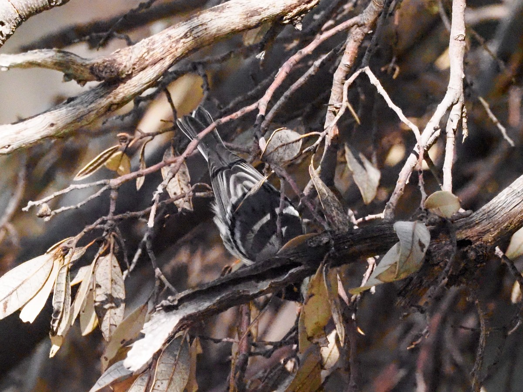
> How far away from the viewer does the thin twig at [496, 120] sit?
Approx. 467 millimeters
> Range to the black and white bird?
Approx. 490 millimeters
> Guess how far pixel [288, 261] is from the lens.
Approx. 344 millimeters
> please estimate depth for pixel [102, 206]
Approx. 484 millimeters
> Does the camera see the curled dry leaf at [109, 293] from a shorter distance than pixel [415, 42]? Answer yes or no.
Yes
> Where along the depth axis is pixel [2, 137], counting from the camera?
Approx. 348 millimeters
